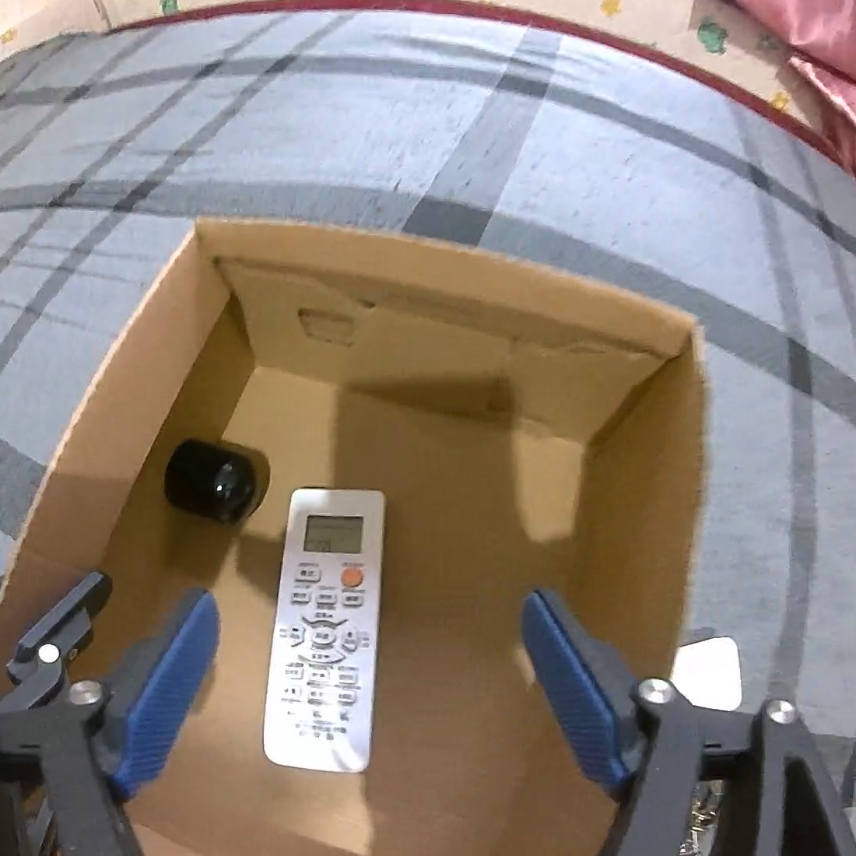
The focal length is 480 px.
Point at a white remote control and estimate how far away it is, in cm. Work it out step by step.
Location: (326, 627)
Endpoints: (273, 626), (378, 633)
Apparent span = sqrt((378 - 273)^2 + (633 - 626)^2) = 105 px
True span ≈ 4.8 cm
Depth = focal length * true span / apparent span = 480 * 4.8 / 105 = 21.9 cm
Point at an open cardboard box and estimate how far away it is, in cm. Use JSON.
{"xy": [100, 425], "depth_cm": 16.3}
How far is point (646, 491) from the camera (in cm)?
16.7
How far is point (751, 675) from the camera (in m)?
0.19
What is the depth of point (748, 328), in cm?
27.8
